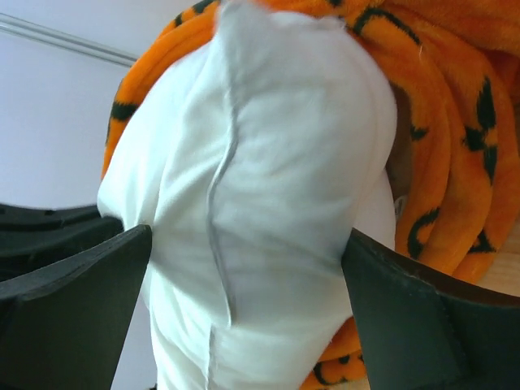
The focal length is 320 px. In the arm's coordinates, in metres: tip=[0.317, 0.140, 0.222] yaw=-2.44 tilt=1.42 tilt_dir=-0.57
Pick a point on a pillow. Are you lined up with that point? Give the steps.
Pillow: at (249, 158)
Spot straight below the gripper: (244, 234)
Gap right in the picture ≈ 0.033 m
Gap up in the picture ≈ 0.022 m
Picture right, in the arm's axes = (cos(yaw), sin(yaw)) = (cos(-2.44), sin(-2.44)) = (-0.764, -0.645)
Picture up, in the arm's axes = (-sin(yaw), cos(yaw)) = (0.645, -0.764)
Move = gap right × picture right + gap up × picture up = 0.033 × (-0.764, -0.645) + 0.022 × (0.645, -0.764) = (-0.011, -0.038) m
New position = tip + move = (0.317, 0.140) + (-0.011, -0.038) = (0.306, 0.102) m
Length of the move = √((-0.011)² + (-0.038)²) = 0.040 m
Lined up (within 0.02 m)? 0.040 ≥ 0.02, so no
